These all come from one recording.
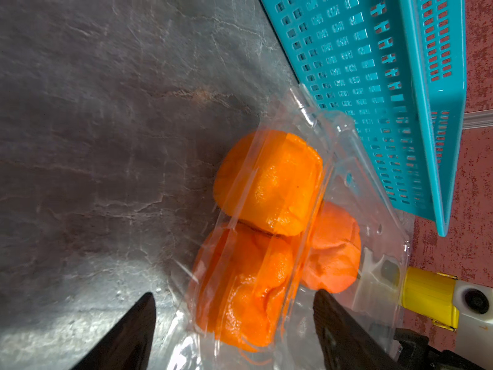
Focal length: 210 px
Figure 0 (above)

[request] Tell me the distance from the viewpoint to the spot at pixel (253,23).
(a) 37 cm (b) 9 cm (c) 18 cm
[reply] c
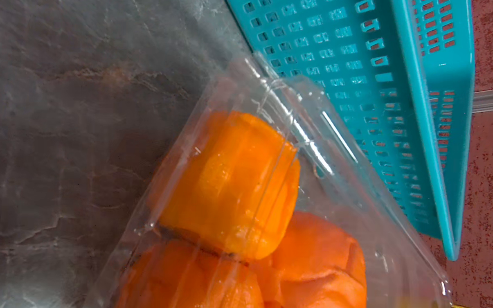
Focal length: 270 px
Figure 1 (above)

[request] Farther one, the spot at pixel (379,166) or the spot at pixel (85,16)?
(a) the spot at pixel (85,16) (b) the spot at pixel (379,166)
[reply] b
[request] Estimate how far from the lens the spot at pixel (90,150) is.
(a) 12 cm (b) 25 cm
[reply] a
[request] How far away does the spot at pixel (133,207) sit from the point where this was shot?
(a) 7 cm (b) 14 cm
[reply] b
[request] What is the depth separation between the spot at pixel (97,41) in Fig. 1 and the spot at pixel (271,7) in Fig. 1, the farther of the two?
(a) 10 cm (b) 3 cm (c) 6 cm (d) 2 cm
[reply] c
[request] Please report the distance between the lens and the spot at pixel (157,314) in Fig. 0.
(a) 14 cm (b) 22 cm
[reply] a
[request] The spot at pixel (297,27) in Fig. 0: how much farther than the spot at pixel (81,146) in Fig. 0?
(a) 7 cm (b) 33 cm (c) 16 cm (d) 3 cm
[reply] a
